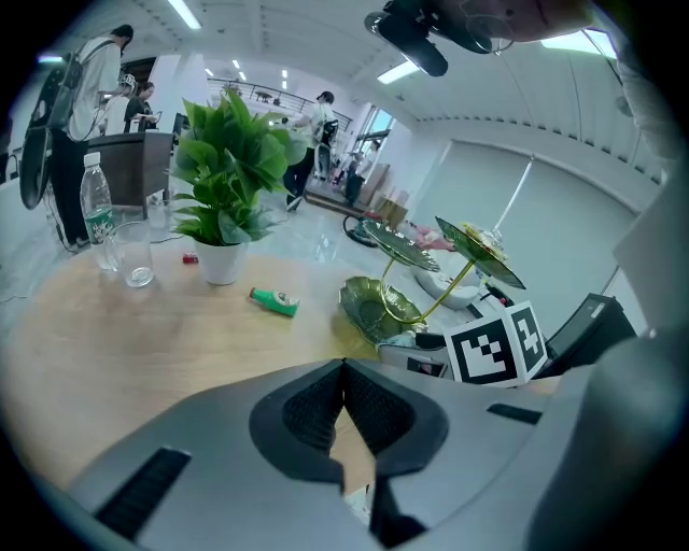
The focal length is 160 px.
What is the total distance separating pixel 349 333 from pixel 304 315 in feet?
0.325

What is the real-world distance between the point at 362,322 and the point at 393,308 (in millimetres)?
120

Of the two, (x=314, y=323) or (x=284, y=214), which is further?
(x=284, y=214)

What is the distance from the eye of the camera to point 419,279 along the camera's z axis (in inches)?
77.18

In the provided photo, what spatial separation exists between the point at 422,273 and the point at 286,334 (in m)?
1.986

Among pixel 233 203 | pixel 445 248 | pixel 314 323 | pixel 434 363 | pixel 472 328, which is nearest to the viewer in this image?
pixel 472 328

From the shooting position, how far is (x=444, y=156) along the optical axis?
8.600ft

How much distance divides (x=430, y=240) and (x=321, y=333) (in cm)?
236.0

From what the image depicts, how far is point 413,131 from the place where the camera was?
3033 mm

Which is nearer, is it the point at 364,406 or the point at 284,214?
the point at 364,406

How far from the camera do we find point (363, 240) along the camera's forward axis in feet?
7.557

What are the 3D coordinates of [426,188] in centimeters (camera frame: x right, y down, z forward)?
(181.5, -191.2, 302.0)

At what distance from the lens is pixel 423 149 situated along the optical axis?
113.10 inches

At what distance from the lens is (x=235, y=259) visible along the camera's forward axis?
0.265m

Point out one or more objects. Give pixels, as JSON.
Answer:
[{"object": "pale wall", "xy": [518, 205]}]

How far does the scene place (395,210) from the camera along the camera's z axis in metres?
2.636

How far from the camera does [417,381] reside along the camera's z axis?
71 mm

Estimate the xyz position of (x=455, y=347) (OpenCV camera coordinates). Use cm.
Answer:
(10.9, 6.7, 13.2)
